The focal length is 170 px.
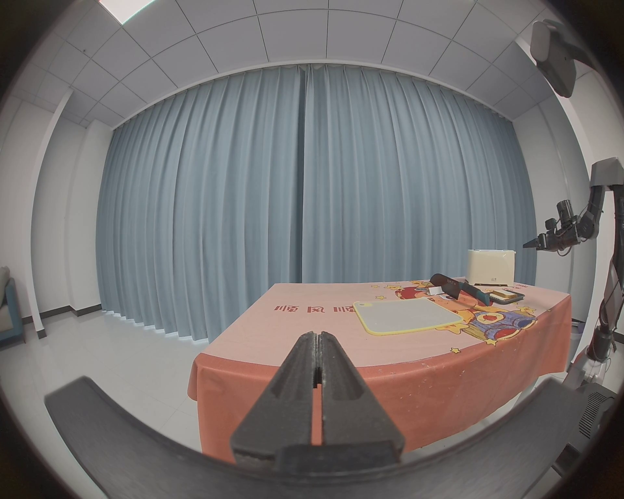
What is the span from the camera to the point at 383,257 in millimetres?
1243

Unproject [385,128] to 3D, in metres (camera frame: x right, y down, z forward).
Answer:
(0.670, -1.081, 1.239)

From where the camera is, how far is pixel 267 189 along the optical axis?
1.260 meters

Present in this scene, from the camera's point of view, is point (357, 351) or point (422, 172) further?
point (422, 172)

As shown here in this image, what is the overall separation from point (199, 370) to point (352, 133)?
5.448 feet

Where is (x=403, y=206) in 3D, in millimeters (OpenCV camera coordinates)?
(744, -345, 1228)

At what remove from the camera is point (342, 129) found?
4.151 ft

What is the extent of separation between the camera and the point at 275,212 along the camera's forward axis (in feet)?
4.200

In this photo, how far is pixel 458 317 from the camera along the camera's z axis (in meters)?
0.320

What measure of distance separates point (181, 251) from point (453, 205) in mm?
2510

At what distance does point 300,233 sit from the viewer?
1281 millimetres

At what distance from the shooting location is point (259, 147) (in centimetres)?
129.8

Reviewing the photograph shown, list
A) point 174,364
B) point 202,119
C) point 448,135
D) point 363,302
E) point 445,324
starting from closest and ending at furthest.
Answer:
point 445,324
point 363,302
point 174,364
point 448,135
point 202,119

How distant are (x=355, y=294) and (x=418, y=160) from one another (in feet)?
4.473

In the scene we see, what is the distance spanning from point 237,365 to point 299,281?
1084 mm

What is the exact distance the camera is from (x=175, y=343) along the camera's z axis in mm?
1209

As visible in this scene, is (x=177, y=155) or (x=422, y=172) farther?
(x=177, y=155)

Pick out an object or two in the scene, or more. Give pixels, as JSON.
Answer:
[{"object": "panelled ceiling", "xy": [313, 32]}]
